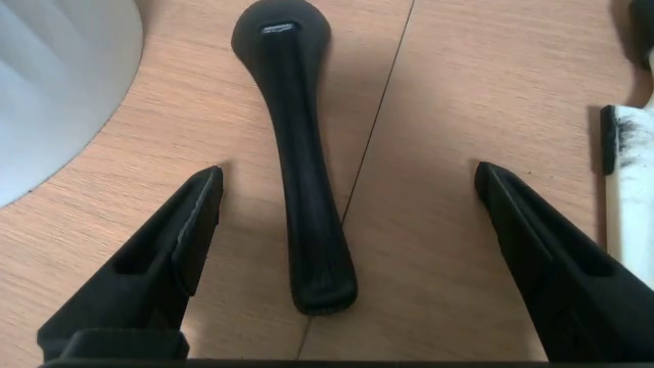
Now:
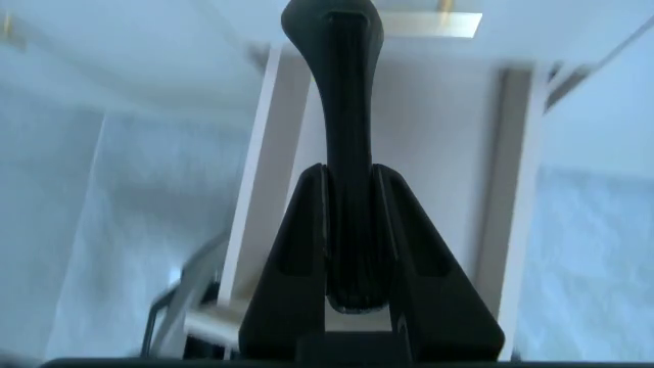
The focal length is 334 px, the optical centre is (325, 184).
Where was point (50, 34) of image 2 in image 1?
out of view
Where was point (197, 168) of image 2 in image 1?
hidden
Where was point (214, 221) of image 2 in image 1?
out of view
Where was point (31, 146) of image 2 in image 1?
out of view
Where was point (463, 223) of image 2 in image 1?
out of view
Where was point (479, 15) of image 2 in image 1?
out of view
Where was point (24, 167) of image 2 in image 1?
out of view
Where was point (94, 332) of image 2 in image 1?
out of view
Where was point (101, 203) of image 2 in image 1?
out of view
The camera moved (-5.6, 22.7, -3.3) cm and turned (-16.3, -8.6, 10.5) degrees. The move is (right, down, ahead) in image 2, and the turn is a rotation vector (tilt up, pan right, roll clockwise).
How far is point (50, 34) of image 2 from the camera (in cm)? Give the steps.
In image 1: out of view, so can't triangulate
Depth by eye ≈ 46.5 cm
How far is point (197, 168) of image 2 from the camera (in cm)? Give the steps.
In image 1: hidden, so can't triangulate
Depth by eye ≈ 107.4 cm
